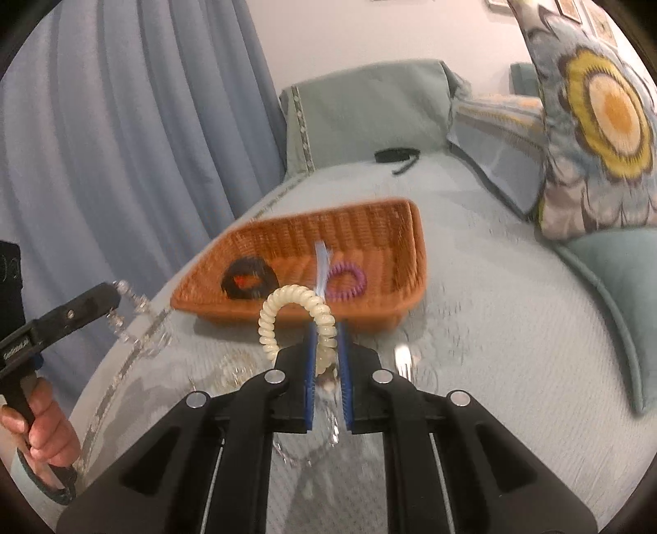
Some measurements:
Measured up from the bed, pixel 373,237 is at 31 mm.
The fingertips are 90 mm off the bed.
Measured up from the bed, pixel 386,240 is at 26 mm.
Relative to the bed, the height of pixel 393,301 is 64 mm.
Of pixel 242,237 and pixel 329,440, pixel 242,237 is higher.
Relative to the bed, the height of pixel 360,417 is 114 mm.
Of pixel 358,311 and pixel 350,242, pixel 350,242 is lower.
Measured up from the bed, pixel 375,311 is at 62 mm.
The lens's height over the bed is 188 mm.
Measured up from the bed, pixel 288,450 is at 0 mm.
